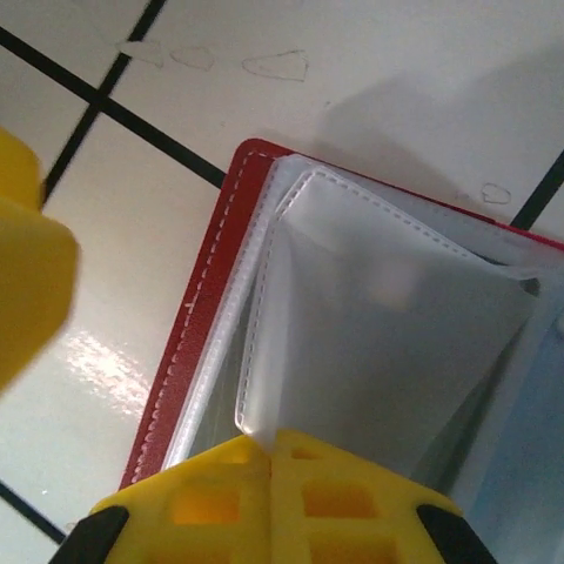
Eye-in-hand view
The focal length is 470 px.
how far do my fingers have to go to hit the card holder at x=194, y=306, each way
Left 17 mm / up 19 mm / forward 30 mm
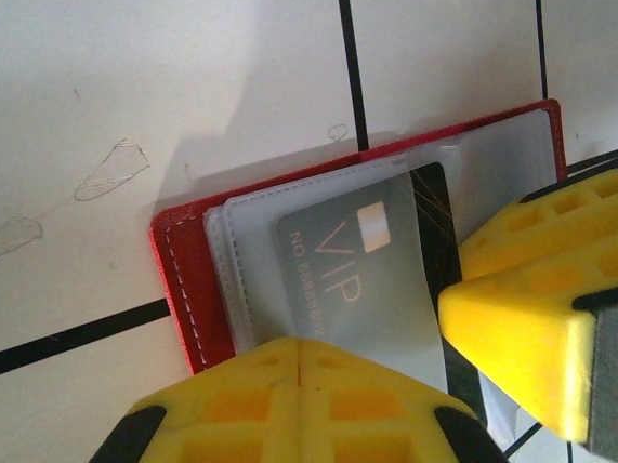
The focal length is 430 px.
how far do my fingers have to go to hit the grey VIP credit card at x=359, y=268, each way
Right 16 mm / up 12 mm / forward 18 mm
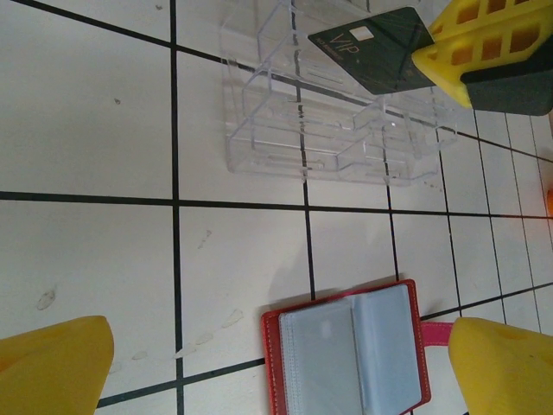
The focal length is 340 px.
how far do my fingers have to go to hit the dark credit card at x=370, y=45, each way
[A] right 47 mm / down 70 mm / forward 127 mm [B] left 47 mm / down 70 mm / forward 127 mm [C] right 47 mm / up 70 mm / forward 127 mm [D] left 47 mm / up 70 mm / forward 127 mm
C
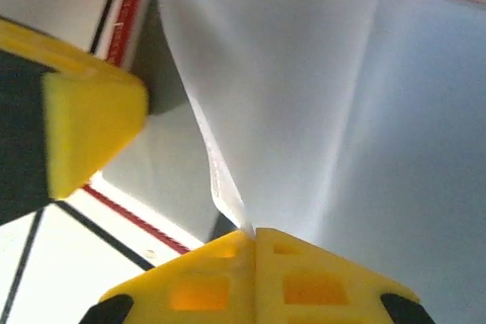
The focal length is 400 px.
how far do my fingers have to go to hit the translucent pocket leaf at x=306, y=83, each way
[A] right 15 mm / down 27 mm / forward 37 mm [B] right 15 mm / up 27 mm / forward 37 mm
B
